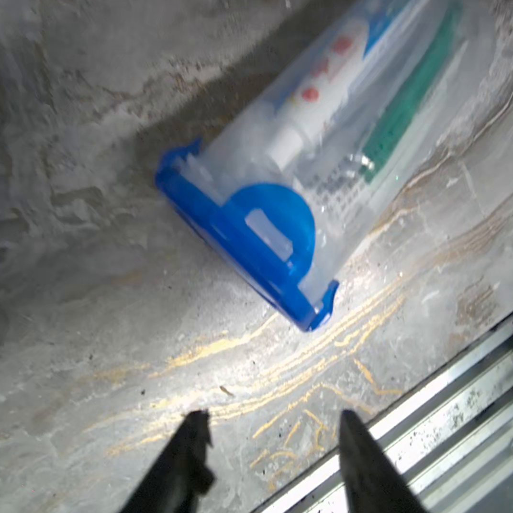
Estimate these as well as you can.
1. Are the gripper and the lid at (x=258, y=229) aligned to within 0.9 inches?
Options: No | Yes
No
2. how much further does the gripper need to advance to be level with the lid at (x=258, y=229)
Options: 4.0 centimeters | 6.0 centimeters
4.0 centimeters
